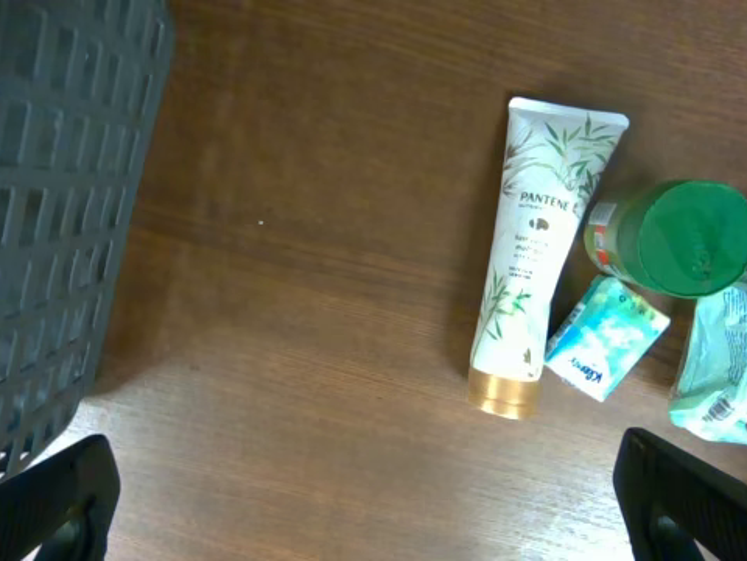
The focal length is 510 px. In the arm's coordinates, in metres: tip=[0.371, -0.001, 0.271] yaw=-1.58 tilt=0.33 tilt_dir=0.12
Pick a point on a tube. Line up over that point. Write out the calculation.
Tube: pixel (564, 139)
Where the gripper would land: (386, 279)
Gap right in the image ≈ 0.115 m
Gap up in the image ≈ 0.097 m
Image right, in the arm's axes = (cos(yaw), sin(yaw)) = (cos(-1.58), sin(-1.58)) = (-0.009, -1.000)
Image up, in the arm's axes = (-sin(yaw), cos(yaw)) = (1.000, -0.009)
Move = gap right × image right + gap up × image up = 0.115 × (-0.009, -1.000) + 0.097 × (1.000, -0.009) = (0.096, -0.116) m
New position = tip + move = (0.371, -0.001) + (0.096, -0.116) = (0.467, -0.117) m
Distance to move = √(0.096² + (-0.116)²) = 0.151 m
Lined up before moving (within 0.02 m)? 0.151 ≥ 0.02, so no
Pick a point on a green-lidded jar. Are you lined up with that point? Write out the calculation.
Green-lidded jar: pixel (668, 234)
Where the gripper would land: (386, 279)
Gap right in the image ≈ 0.157 m
Gap up in the image ≈ 0.037 m
Image right, in the arm's axes = (cos(yaw), sin(yaw)) = (cos(-1.58), sin(-1.58)) = (-0.009, -1.000)
Image up, in the arm's axes = (-sin(yaw), cos(yaw)) = (1.000, -0.009)
Move = gap right × image right + gap up × image up = 0.157 × (-0.009, -1.000) + 0.037 × (1.000, -0.009) = (0.036, -0.157) m
New position = tip + move = (0.371, -0.001) + (0.036, -0.157) = (0.407, -0.158) m
Distance to move = √(0.036² + (-0.157)²) = 0.161 m
Lined up (within 0.02 m)? 0.161 ≥ 0.02, so no
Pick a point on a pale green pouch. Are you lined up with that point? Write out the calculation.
Pale green pouch: pixel (719, 390)
Where the gripper would land: (386, 279)
Gap right in the image ≈ 0.225 m
Gap up in the image ≈ -0.067 m
Image right, in the arm's axes = (cos(yaw), sin(yaw)) = (cos(-1.58), sin(-1.58)) = (-0.009, -1.000)
Image up, in the arm's axes = (-sin(yaw), cos(yaw)) = (1.000, -0.009)
Move = gap right × image right + gap up × image up = 0.225 × (-0.009, -1.000) + (-0.067) × (1.000, -0.009) = (-0.069, -0.224) m
New position = tip + move = (0.371, -0.001) + (-0.069, -0.224) = (0.302, -0.225) m
Distance to move = √((-0.069)² + (-0.224)²) = 0.234 m
Lined up (within 0.02 m)? 0.234 ≥ 0.02, so no
